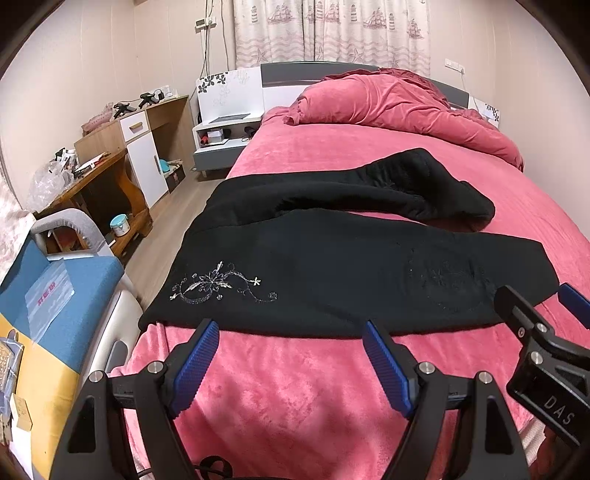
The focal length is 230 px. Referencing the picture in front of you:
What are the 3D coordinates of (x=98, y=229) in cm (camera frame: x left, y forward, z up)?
(63.5, 55.1, 9.3)

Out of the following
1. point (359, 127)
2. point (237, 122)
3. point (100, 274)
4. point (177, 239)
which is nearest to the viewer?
point (100, 274)

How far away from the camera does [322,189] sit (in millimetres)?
380

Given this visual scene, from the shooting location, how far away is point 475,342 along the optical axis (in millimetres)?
211

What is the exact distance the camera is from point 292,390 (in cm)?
20.1

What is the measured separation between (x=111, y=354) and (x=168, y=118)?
1.969 metres

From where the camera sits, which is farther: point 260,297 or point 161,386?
point 260,297

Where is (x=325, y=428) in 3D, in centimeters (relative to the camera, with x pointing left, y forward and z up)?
(-3.3, 17.0, -16.2)

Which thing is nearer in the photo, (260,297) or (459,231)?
(260,297)

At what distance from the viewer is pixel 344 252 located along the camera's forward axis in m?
0.320

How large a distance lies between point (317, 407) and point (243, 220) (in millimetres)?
312

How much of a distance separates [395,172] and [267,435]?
0.465 meters

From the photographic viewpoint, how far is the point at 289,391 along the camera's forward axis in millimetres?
201

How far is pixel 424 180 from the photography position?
34.9 cm

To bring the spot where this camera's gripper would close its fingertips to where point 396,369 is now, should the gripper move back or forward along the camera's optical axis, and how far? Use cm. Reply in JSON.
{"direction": "back", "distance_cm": 5.8}

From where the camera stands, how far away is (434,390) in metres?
0.057

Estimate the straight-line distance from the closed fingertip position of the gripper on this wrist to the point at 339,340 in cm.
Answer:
13.4

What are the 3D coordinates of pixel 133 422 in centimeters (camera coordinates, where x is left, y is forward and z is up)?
(16.5, 14.7, -17.4)

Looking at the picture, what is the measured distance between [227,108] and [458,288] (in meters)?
1.950

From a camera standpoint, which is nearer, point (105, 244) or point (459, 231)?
point (459, 231)

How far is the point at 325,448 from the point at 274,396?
2.94 inches

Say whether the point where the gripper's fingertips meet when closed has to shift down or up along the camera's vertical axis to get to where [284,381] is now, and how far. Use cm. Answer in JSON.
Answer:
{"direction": "down", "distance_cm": 9.2}

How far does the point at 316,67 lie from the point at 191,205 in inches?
55.17

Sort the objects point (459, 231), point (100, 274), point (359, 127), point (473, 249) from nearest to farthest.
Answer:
point (473, 249), point (459, 231), point (100, 274), point (359, 127)

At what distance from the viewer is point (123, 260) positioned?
1.043m

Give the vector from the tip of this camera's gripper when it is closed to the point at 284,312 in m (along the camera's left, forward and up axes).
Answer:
(0.006, 0.127, -0.029)

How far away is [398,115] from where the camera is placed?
0.895 m
